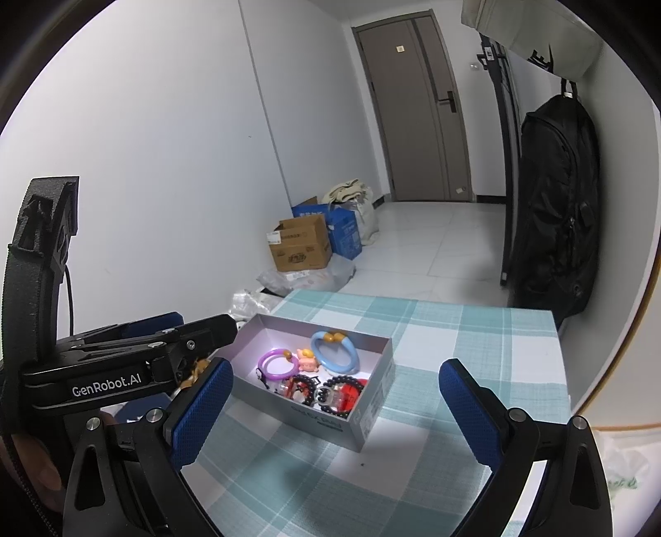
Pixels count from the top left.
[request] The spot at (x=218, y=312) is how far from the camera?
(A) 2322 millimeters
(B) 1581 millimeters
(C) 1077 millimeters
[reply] C
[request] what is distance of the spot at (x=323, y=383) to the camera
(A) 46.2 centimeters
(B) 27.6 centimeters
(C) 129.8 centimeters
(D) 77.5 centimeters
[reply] B
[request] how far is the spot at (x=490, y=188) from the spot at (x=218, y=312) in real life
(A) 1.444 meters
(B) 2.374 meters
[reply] B
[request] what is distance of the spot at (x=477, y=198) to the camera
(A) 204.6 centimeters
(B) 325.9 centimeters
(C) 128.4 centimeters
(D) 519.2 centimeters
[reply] A
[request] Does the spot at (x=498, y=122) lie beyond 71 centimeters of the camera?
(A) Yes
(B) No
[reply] A
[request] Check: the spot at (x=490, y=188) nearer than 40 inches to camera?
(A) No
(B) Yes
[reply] A
